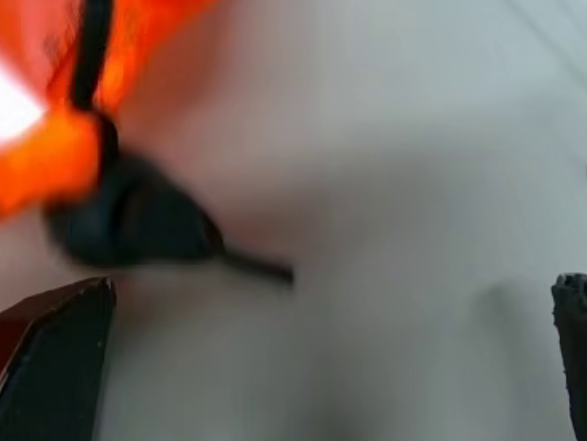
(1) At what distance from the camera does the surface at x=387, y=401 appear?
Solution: 10.8 cm
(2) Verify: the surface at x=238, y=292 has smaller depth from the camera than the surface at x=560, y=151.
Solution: yes
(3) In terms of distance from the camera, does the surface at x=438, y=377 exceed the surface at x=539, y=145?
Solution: no
